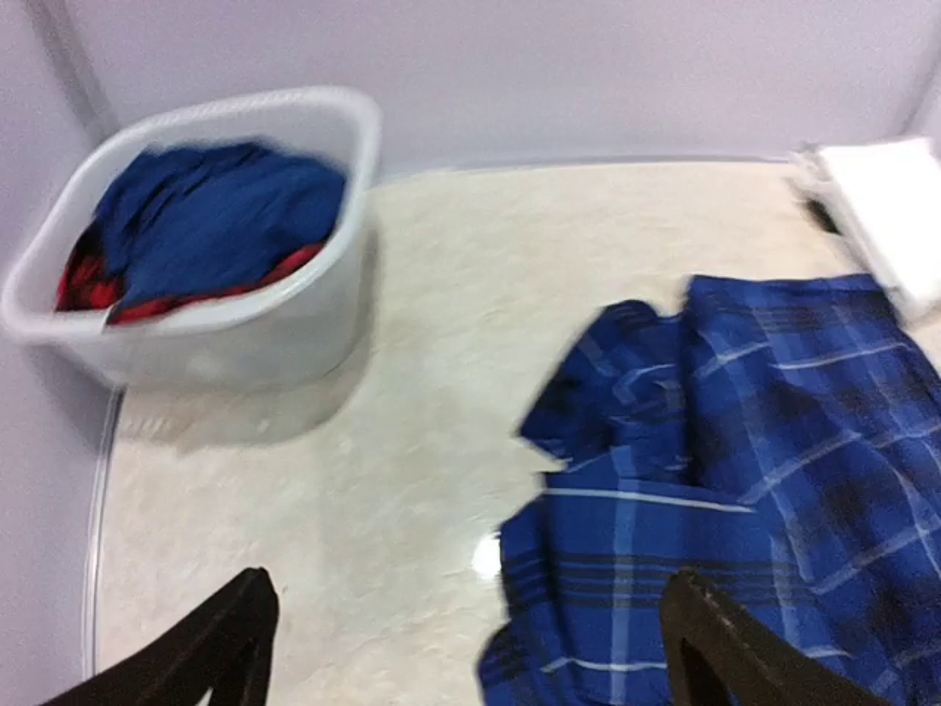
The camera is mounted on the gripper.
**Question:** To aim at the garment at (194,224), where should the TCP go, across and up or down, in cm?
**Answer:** 24.3 left, 2.0 up

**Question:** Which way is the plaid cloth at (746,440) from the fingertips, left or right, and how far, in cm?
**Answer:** 20.8 right

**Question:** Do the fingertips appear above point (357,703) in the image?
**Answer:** yes

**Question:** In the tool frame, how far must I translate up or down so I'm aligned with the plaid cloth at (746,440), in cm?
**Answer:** 11.7 down

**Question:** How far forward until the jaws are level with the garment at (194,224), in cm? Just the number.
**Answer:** 33.7

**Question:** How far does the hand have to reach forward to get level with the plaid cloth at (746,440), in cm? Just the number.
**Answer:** 20.9

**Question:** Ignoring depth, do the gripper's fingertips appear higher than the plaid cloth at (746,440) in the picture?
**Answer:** no

